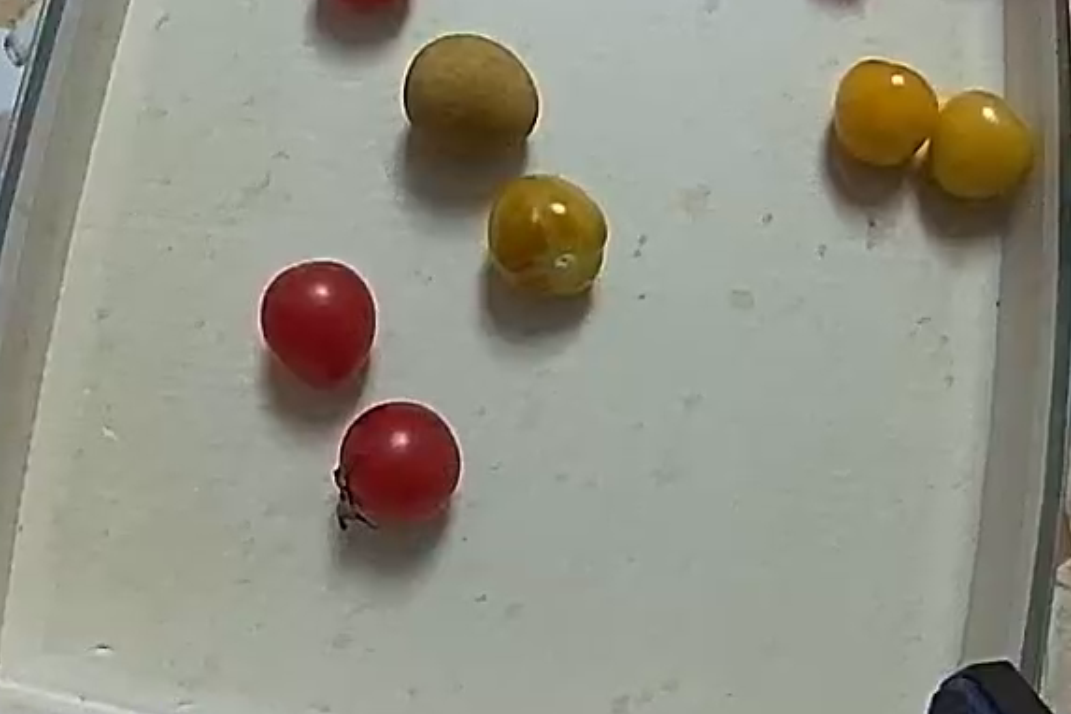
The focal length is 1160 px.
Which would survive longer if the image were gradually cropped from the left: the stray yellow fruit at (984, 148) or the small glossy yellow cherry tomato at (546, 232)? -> the stray yellow fruit
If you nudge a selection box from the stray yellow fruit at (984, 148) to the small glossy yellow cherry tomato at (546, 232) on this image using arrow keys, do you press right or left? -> left
